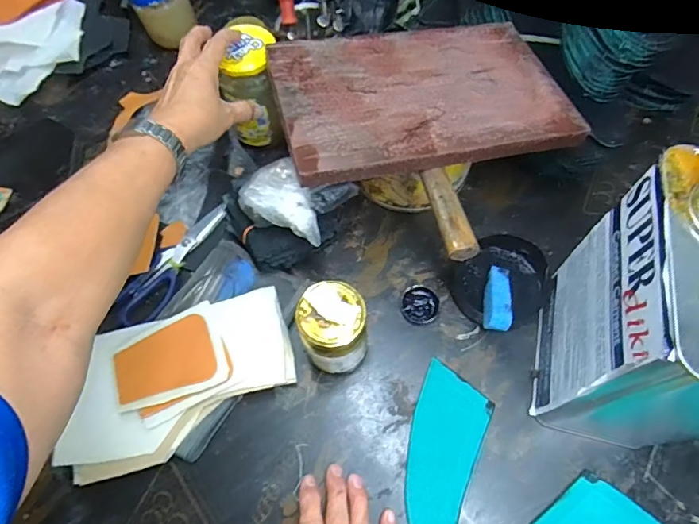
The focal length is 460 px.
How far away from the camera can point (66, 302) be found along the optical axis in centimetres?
26.5

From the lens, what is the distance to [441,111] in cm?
43.2

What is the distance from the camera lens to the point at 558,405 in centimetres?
39.8

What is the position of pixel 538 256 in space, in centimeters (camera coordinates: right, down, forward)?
(20.7, -0.6, 50.2)

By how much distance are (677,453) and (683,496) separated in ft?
0.118

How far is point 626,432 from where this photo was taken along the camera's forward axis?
0.437 m

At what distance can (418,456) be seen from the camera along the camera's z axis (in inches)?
17.03

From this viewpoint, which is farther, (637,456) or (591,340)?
(637,456)

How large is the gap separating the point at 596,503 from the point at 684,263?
0.829ft

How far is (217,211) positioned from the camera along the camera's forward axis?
0.551 meters

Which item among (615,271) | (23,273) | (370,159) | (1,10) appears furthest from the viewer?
(1,10)

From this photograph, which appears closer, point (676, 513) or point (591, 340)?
point (591, 340)

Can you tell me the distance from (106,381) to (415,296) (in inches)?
12.56

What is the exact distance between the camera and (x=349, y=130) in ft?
1.352

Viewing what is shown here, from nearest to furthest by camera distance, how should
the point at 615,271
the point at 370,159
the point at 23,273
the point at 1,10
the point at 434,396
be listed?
the point at 23,273
the point at 615,271
the point at 370,159
the point at 434,396
the point at 1,10

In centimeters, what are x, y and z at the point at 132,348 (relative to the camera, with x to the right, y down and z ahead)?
(-21.4, 8.6, 45.4)

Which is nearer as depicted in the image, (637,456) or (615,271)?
(615,271)

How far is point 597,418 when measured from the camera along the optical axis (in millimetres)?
437

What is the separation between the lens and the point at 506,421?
446 mm

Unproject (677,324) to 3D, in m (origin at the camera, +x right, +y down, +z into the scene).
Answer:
(0.181, 0.034, 0.253)

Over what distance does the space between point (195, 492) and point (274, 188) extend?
29.8cm

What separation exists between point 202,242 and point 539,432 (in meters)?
0.408

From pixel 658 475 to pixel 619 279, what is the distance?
23.0 centimetres
